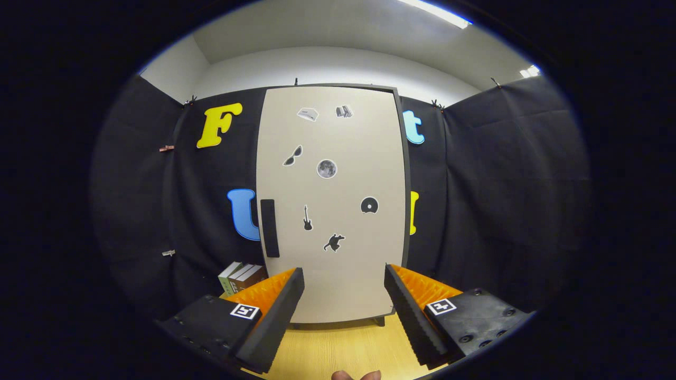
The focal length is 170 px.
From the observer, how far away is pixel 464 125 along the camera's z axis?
84.2 centimetres

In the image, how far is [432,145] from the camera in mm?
995

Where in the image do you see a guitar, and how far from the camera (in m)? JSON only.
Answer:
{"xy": [306, 219], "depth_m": 0.318}

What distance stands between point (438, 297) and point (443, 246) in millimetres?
1190

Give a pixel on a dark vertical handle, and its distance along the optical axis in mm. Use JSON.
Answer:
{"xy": [270, 228], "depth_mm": 299}

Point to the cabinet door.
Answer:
[343,264]

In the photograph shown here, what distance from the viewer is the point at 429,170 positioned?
39.33 inches

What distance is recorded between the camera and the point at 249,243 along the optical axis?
0.740 m

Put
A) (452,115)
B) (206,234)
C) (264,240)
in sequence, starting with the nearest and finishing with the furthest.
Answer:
(264,240)
(206,234)
(452,115)

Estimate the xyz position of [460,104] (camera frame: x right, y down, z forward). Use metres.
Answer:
(0.805, -0.730, 0.812)

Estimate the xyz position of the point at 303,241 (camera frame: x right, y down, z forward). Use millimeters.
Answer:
(-76, 99, 317)

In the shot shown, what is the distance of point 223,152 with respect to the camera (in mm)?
689

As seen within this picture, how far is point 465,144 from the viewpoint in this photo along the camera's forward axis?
86.9 cm

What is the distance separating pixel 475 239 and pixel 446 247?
0.244 m

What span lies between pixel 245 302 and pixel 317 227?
25.3 cm

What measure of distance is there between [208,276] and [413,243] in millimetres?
1223

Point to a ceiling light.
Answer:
(439,13)

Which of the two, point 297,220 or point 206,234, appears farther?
point 206,234

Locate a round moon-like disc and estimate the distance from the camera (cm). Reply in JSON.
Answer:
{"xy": [327, 169], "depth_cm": 32.5}

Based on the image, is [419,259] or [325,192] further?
[419,259]

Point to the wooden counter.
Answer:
(338, 348)

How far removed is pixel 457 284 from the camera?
0.841m

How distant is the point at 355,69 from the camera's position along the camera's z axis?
0.895 m
